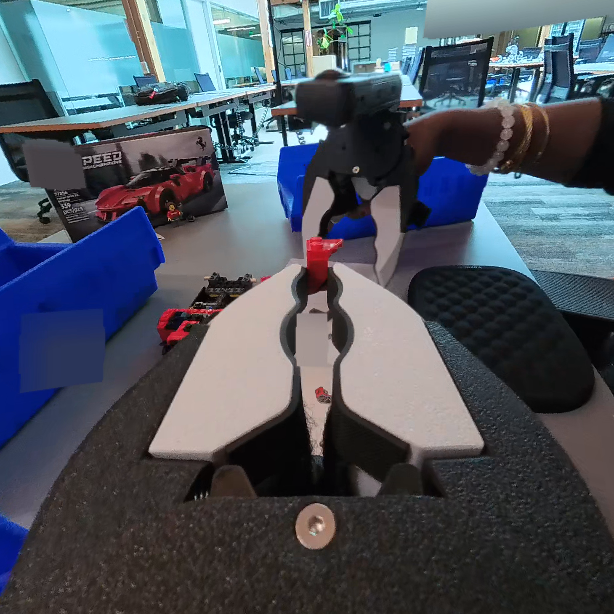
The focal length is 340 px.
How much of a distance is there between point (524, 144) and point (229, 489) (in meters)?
0.40

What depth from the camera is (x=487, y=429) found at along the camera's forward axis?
0.220ft

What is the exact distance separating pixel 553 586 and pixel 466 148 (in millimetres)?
377

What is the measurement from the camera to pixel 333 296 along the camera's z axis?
12.4 cm

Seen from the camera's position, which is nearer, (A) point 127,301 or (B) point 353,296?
(B) point 353,296

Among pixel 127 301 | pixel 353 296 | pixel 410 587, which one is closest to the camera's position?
pixel 410 587

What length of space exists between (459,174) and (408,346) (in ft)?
1.47

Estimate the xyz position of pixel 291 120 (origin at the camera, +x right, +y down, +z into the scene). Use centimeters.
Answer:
(-8.2, -102.6, 179.3)

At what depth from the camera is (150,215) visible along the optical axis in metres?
0.59

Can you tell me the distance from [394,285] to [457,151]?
0.506ft

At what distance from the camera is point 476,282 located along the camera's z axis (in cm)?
33.2

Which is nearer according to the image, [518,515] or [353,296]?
[518,515]

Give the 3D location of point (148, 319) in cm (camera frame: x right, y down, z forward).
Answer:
(-17.0, 1.1, 37.3)

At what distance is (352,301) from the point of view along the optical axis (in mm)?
104

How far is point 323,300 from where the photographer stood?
1.196 ft

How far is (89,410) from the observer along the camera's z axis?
27.6 cm

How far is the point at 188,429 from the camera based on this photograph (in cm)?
7.0

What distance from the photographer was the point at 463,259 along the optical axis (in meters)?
0.42

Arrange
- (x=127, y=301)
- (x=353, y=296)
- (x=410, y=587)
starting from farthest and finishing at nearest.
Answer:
1. (x=127, y=301)
2. (x=353, y=296)
3. (x=410, y=587)

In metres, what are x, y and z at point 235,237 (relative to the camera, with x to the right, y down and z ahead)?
(-0.112, -0.113, 0.537)

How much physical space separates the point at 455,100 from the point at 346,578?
2884 mm

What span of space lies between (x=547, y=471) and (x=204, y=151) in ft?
2.13
